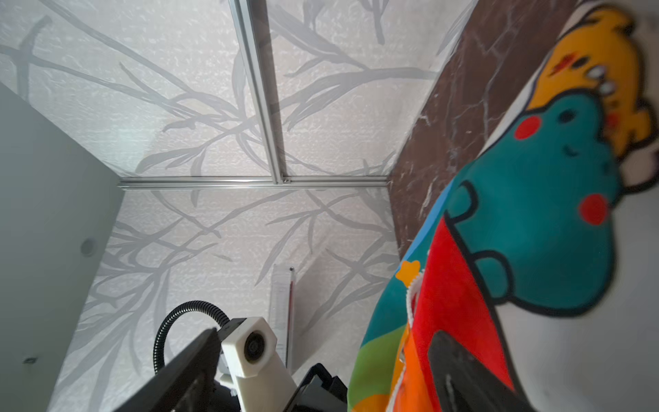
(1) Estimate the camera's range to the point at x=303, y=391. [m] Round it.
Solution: 0.19 m from the camera.
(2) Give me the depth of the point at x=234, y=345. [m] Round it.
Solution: 0.17 m or so.
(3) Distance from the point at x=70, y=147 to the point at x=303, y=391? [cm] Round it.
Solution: They're about 87 cm apart.
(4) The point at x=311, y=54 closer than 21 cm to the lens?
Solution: no
